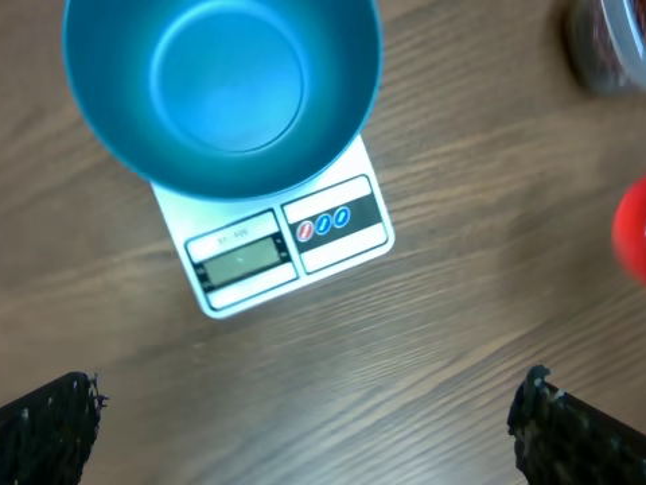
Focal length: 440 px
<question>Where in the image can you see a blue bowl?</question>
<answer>(x=222, y=86)</answer>
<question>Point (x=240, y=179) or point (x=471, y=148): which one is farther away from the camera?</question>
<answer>point (x=471, y=148)</answer>
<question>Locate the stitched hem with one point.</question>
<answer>not in view</answer>
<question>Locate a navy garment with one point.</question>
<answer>not in the image</answer>
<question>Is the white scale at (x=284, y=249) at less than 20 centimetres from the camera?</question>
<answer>no</answer>
